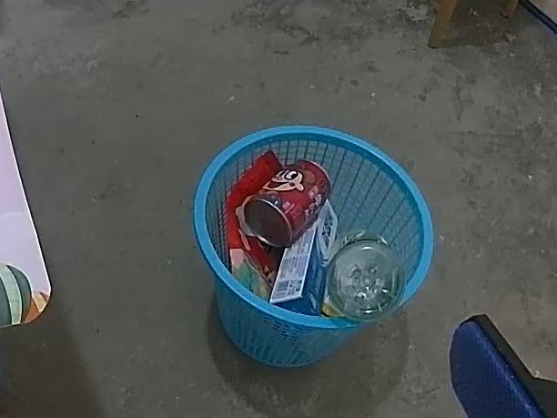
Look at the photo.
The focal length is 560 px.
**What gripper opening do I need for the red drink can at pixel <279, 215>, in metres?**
0.07 m.

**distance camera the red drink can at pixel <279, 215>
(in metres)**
0.60 m.

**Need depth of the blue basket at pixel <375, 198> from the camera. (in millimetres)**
648 mm.

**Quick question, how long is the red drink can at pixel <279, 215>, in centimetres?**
11 cm.

